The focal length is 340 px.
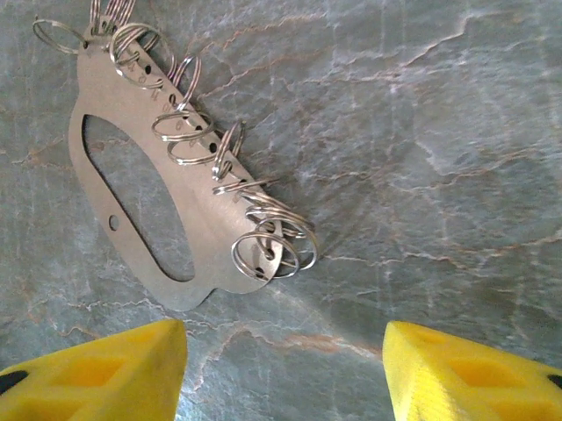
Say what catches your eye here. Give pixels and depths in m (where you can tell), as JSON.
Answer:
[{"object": "table", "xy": [439, 132], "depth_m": 0.094}, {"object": "keyring", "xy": [211, 230]}]

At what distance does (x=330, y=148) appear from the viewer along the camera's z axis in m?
0.110

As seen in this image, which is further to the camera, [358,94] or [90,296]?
[90,296]

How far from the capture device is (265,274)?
124 millimetres

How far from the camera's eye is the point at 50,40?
0.614 feet

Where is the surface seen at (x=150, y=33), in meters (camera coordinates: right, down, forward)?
(-0.059, -0.076, 0.149)

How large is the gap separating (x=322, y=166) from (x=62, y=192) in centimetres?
15.7

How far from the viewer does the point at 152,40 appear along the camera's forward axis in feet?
0.484

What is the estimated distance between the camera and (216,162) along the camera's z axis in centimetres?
13.2

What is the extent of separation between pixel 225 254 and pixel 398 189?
0.069 metres

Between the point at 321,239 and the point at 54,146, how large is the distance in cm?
16.9

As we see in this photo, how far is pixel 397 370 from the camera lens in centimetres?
8.4

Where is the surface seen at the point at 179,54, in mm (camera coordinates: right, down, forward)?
(-43, -63, 141)

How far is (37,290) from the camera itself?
0.692 ft

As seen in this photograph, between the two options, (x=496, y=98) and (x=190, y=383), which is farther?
(x=190, y=383)

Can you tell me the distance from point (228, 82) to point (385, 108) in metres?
0.061

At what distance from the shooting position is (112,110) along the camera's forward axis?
162 mm

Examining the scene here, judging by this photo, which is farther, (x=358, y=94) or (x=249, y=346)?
(x=249, y=346)
